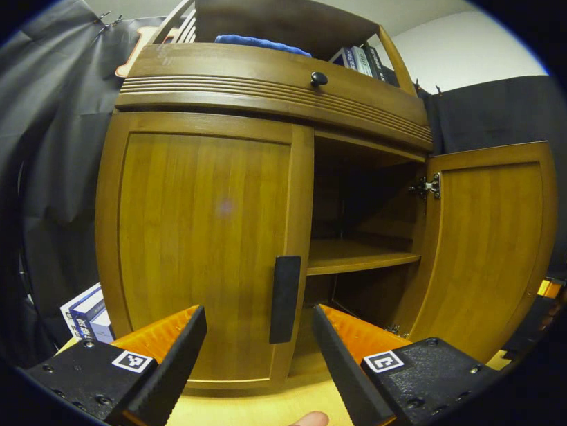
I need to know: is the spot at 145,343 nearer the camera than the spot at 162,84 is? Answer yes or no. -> yes
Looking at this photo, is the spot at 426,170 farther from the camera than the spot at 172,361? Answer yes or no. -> yes
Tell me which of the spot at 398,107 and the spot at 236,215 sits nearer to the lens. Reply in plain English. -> the spot at 236,215
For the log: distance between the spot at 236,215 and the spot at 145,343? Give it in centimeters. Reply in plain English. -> My estimate is 19.8 centimetres.
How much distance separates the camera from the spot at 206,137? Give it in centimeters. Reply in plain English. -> Estimated at 24.1 centimetres.
